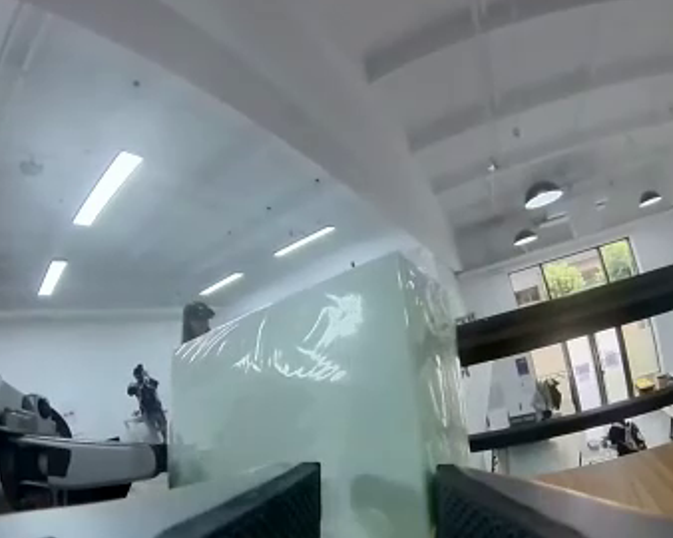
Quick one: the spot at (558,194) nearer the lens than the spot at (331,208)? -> yes
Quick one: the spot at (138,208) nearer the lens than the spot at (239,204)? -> yes
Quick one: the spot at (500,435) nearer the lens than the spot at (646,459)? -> no
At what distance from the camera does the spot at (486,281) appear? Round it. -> 7.1 m
